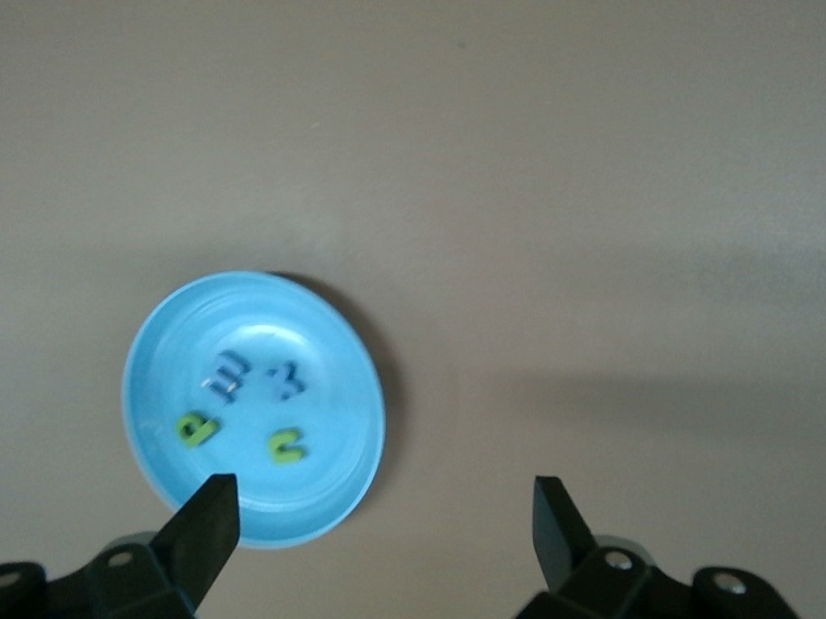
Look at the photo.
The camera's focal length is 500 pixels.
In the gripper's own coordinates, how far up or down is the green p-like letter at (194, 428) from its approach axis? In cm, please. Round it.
4cm down

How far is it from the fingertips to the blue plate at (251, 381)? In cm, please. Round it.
24cm

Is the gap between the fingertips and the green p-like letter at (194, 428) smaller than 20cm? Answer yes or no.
No

